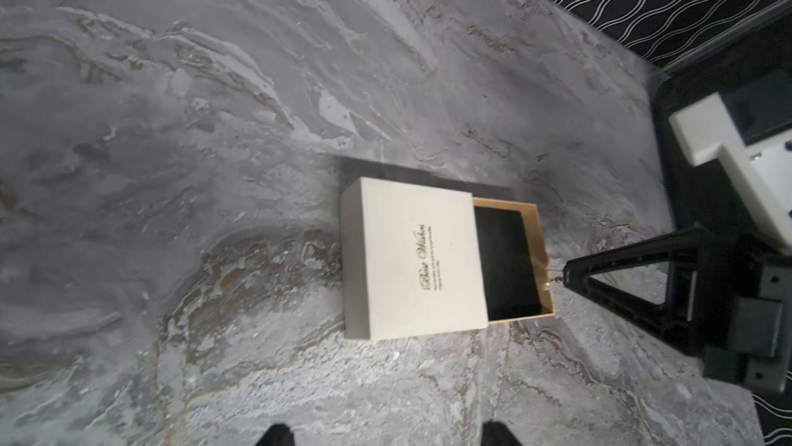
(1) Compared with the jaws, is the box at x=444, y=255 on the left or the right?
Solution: right
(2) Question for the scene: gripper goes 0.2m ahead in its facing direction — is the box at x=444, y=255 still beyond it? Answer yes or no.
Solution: no
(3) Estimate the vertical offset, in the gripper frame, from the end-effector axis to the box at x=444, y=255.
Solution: down: 0.023m
